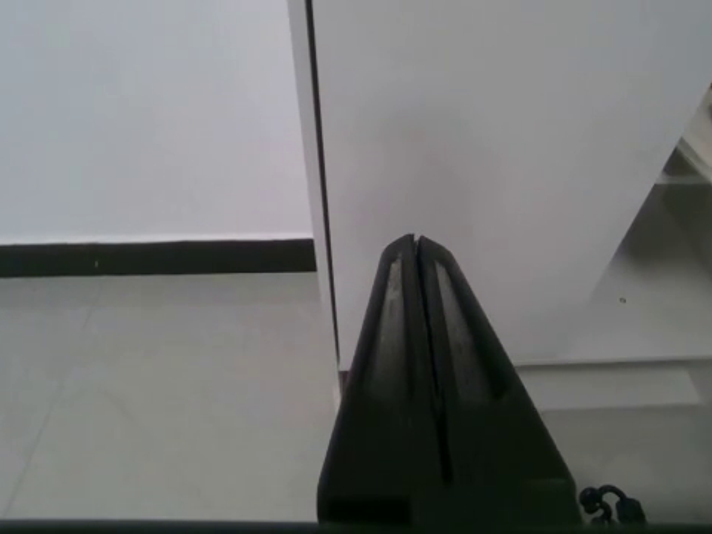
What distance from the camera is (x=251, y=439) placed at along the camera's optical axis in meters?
0.661

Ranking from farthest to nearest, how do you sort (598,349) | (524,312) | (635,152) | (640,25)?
(598,349) → (524,312) → (635,152) → (640,25)

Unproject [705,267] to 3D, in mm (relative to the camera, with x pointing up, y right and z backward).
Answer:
(-1, 482, -638)

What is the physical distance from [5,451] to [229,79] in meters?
0.576

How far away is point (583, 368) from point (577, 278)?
31.6cm

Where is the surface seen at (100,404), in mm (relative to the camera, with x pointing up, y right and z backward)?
(-196, -365, -694)

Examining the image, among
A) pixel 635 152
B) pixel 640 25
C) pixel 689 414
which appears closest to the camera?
pixel 640 25

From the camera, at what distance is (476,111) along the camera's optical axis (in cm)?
31.7

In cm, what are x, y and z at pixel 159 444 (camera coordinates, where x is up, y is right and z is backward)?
(-24.1, -26.7, -65.8)

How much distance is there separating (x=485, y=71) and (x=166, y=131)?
0.485 meters

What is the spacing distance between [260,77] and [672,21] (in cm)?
44.9

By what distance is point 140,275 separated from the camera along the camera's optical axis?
821 mm

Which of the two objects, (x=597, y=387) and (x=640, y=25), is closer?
(x=640, y=25)

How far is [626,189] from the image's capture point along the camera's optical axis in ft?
1.197

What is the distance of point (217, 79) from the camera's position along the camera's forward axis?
1.959 ft

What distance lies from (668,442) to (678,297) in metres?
0.216

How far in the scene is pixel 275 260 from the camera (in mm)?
806

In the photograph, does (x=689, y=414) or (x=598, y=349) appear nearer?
(x=598, y=349)

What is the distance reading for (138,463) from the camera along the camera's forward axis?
64.1 centimetres

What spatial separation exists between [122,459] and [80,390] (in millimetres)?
131

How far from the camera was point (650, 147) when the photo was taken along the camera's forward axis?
33.7 centimetres

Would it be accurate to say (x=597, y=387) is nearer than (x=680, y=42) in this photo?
No

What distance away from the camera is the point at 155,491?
62.0 cm
